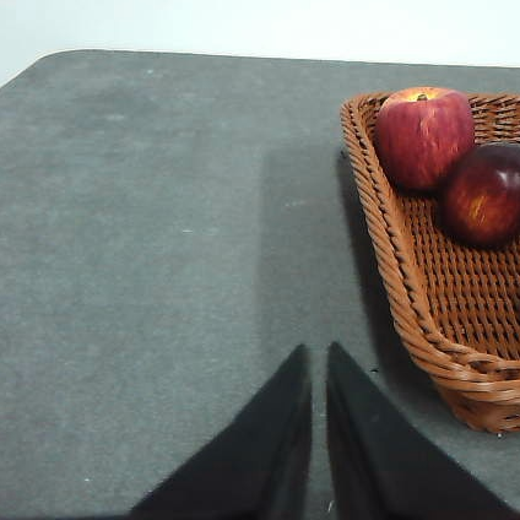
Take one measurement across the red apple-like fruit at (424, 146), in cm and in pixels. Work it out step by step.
True span ≈ 7.1 cm
Edges: (424, 87), (424, 190)
Span in the image = 190 - 87 = 103 px
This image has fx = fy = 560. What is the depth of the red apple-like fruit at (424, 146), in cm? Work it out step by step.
Distance from the camera = focal length · true span / span in the image = 560 · 7.1 / 103 = 38.6 cm
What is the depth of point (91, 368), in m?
0.264
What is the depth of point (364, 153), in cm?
34.6
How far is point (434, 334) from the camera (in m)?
0.210
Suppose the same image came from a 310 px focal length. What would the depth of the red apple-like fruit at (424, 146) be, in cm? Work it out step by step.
Distance from the camera = focal length · true span / span in the image = 310 · 7.1 / 103 = 21.4 cm
